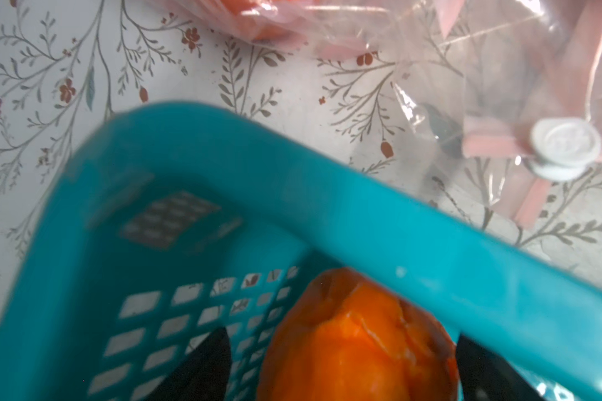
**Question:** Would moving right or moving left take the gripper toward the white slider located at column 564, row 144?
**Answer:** right

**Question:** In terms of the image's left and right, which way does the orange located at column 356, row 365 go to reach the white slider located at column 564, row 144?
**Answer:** right

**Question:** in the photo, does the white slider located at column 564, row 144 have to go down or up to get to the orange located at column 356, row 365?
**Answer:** down

